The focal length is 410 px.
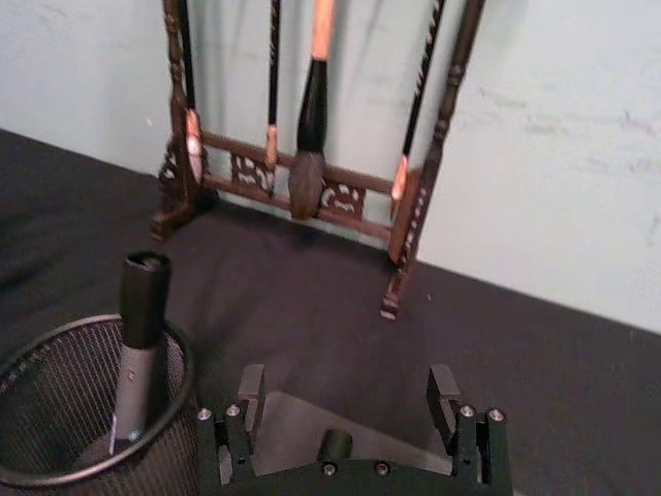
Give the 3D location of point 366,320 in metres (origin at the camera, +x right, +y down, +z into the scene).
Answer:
(0.034, 0.065, 0.364)

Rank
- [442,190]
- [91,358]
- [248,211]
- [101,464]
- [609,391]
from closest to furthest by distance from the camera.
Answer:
[101,464], [91,358], [609,391], [442,190], [248,211]

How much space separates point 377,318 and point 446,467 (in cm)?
13.7

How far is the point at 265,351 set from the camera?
0.326 m

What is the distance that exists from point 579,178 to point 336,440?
0.950 ft

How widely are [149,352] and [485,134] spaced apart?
1.028 ft

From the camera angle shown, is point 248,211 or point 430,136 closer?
point 430,136

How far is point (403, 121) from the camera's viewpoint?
38.0cm

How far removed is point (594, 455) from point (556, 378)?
6.3 centimetres

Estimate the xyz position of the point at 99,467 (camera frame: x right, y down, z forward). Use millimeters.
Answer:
(-84, 81, 148)

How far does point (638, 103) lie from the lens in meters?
0.302

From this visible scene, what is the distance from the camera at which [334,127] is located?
410mm

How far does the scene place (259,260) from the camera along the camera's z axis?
1.385ft

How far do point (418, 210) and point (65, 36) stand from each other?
487mm

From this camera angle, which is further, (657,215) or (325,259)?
(325,259)

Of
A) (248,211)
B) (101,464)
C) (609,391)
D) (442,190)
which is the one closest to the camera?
(101,464)

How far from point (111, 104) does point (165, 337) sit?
44.0cm

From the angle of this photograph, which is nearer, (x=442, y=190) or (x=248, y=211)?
(x=442, y=190)

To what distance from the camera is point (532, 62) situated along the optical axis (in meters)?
0.314

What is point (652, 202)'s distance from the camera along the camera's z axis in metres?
0.330

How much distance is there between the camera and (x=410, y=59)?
0.351 metres

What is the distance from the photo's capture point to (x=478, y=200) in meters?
0.387

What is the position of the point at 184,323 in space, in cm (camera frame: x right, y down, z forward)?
(-12.1, 6.4, 34.3)
